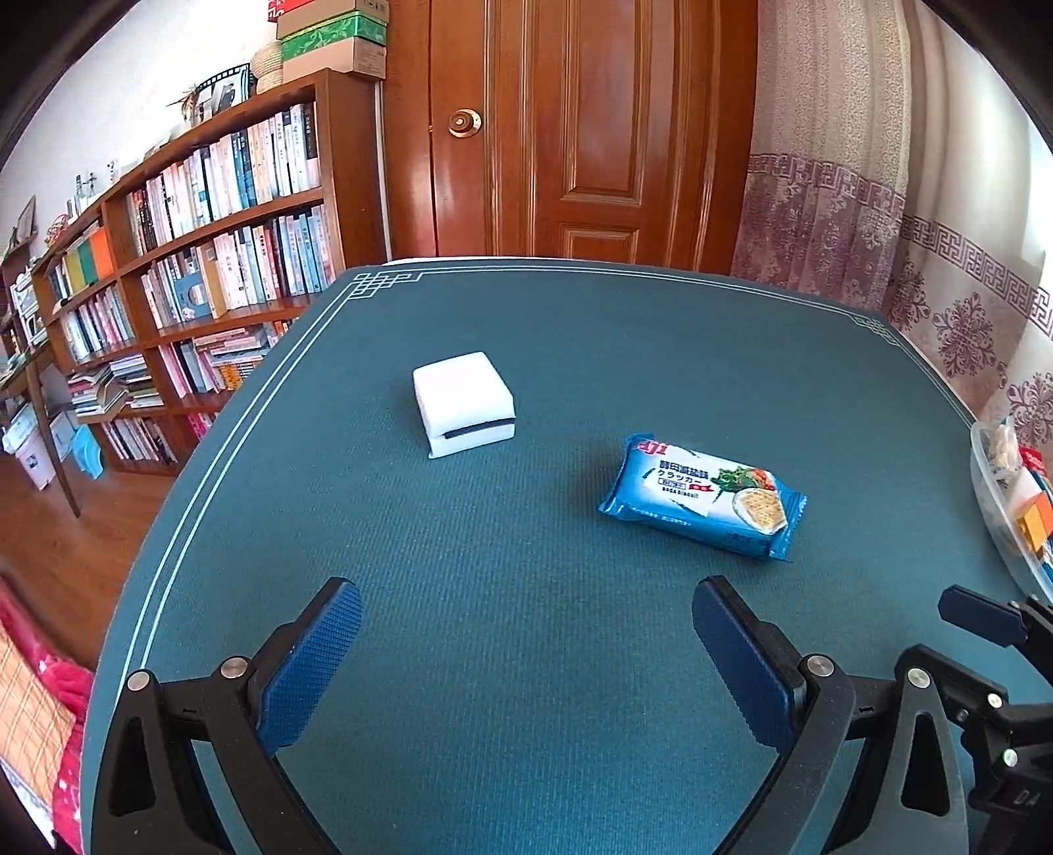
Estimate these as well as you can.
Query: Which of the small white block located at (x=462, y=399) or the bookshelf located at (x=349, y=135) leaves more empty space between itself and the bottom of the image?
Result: the bookshelf
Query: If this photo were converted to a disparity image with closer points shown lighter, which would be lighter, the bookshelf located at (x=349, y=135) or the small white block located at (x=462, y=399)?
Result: the small white block
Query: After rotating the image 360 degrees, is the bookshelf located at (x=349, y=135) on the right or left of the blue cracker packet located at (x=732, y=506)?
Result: left
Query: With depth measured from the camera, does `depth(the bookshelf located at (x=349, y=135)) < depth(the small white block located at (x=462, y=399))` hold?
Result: no
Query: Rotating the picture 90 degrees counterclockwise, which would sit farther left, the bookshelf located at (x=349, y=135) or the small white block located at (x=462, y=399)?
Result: the bookshelf
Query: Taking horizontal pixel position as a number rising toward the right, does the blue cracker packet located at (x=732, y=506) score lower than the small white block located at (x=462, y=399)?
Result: no
